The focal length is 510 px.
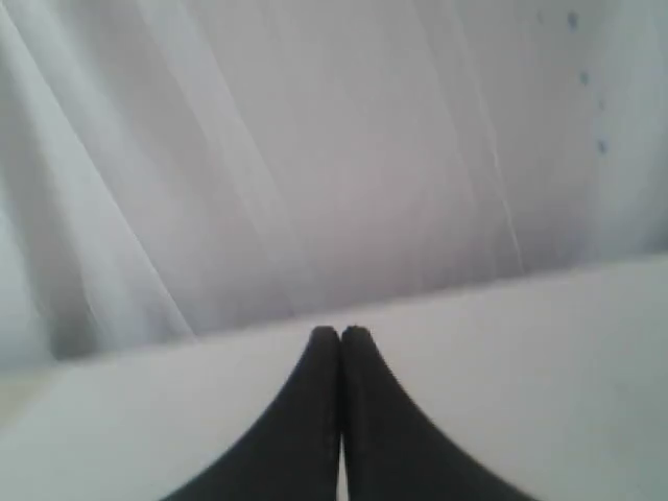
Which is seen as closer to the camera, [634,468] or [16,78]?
[634,468]

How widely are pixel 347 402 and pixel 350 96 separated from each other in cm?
63.1

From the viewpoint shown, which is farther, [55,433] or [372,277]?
[372,277]

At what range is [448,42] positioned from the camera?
0.644 meters

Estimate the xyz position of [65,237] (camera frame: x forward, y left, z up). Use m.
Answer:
(0.831, 0.429, -0.016)

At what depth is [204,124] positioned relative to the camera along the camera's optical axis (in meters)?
0.724

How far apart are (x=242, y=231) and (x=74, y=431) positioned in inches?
13.47

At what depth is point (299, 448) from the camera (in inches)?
2.77

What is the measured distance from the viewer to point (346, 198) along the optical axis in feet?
2.477

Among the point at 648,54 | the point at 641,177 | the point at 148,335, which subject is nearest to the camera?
the point at 648,54

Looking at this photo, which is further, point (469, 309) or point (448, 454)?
point (469, 309)

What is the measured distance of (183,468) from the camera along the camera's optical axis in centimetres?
53.8

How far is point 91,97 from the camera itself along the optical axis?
0.724 meters

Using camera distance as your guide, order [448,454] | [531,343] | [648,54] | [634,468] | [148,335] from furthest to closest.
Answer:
[148,335]
[648,54]
[531,343]
[634,468]
[448,454]

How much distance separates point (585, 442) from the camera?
0.445m

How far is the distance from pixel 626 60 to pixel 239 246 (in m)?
0.587

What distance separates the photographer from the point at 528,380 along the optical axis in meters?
0.525

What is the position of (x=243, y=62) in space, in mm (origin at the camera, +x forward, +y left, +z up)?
(680, 118, 218)

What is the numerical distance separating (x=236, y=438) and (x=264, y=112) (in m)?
0.414

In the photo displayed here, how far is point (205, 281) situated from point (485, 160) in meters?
0.480

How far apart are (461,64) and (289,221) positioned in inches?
12.96

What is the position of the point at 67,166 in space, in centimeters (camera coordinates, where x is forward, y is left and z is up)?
(77.4, 39.7, 9.1)

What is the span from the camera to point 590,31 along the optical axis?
2.053 feet
